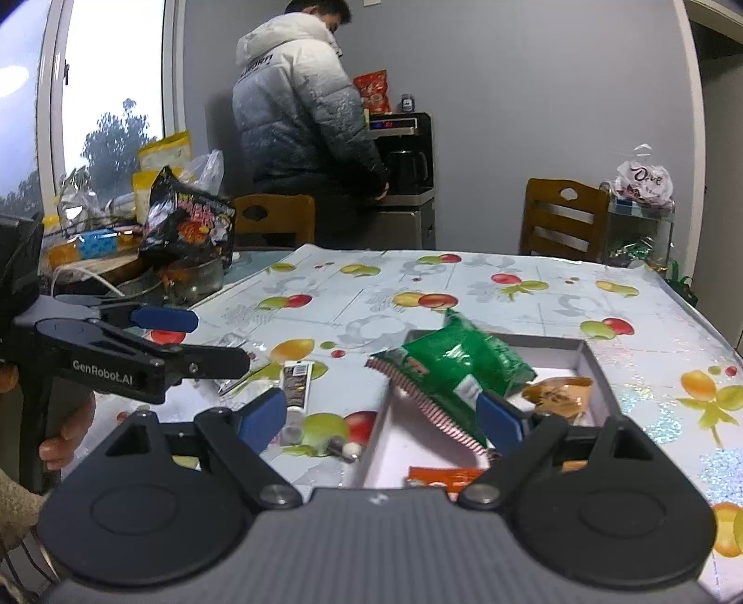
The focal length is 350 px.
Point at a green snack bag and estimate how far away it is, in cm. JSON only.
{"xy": [445, 368], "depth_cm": 24.9}
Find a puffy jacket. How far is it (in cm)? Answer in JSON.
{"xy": [297, 108], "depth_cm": 85.0}
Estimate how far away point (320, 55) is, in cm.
77.5
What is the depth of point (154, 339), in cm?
42.2
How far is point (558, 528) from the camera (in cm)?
4.1
